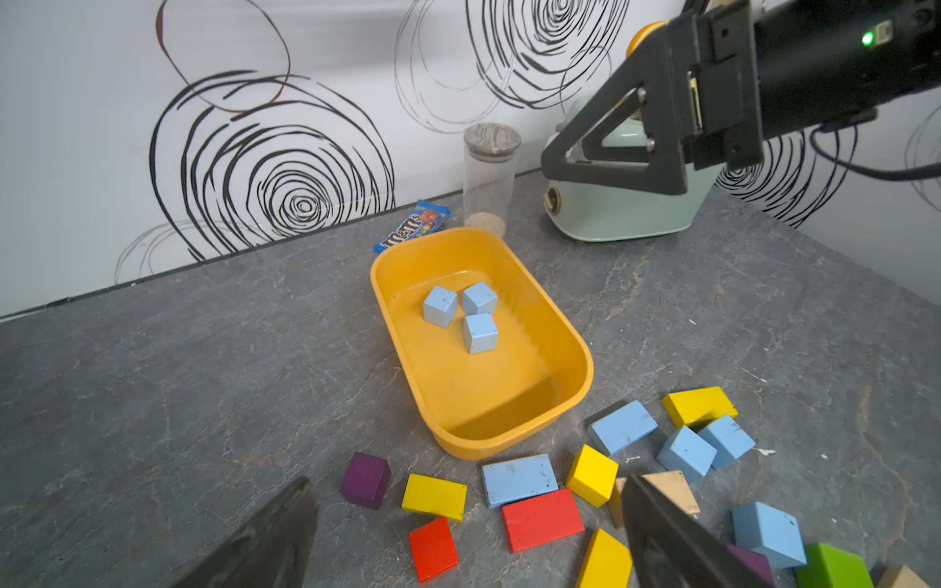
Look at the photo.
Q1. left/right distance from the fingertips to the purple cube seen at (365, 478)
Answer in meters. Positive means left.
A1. +0.081

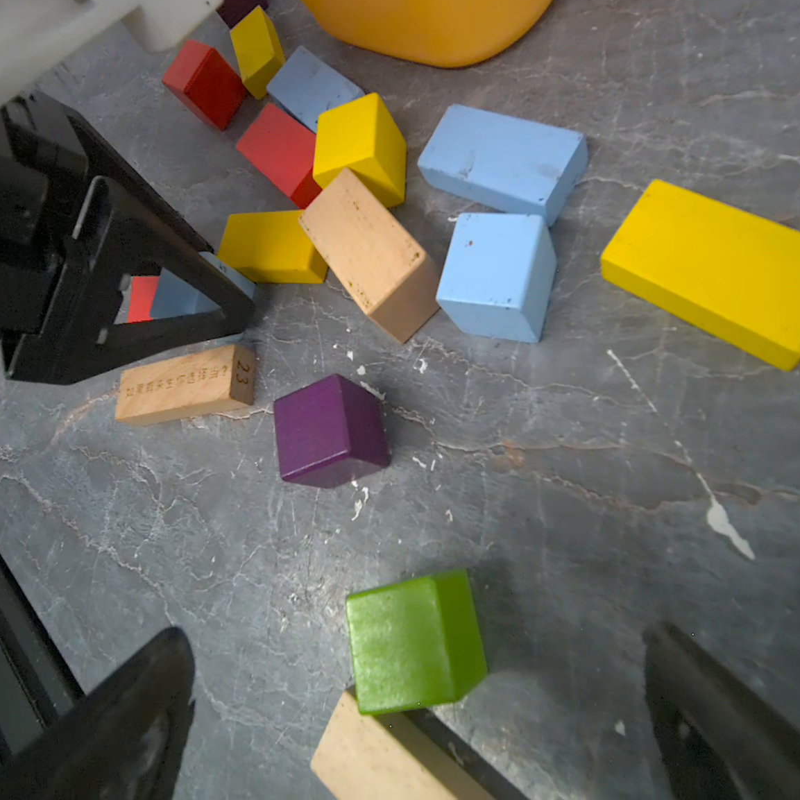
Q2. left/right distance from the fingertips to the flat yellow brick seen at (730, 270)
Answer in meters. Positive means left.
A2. -0.089

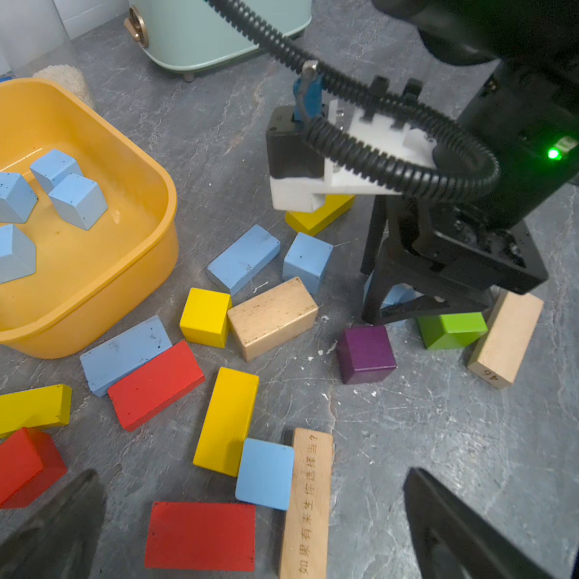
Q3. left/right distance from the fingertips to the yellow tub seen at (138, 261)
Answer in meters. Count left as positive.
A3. +0.077

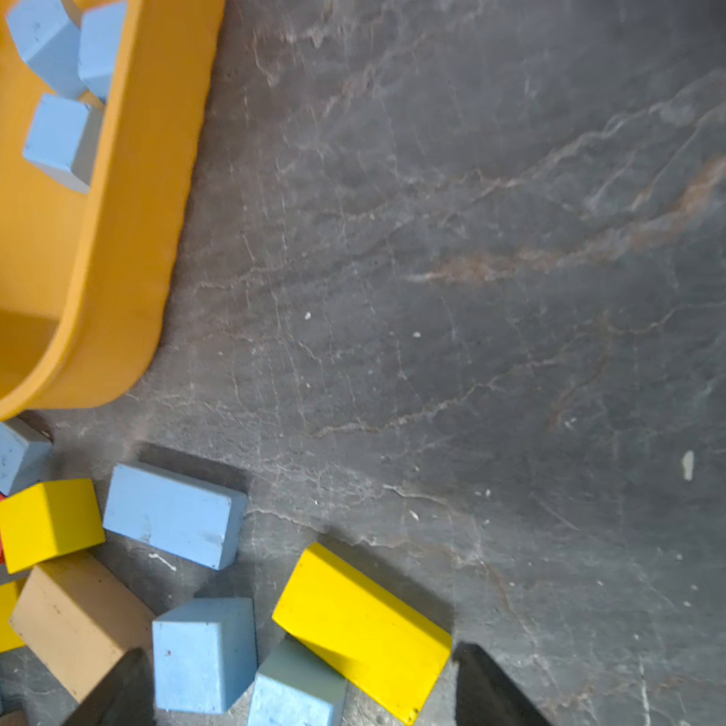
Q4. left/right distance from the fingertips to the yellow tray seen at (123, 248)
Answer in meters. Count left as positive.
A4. +0.069

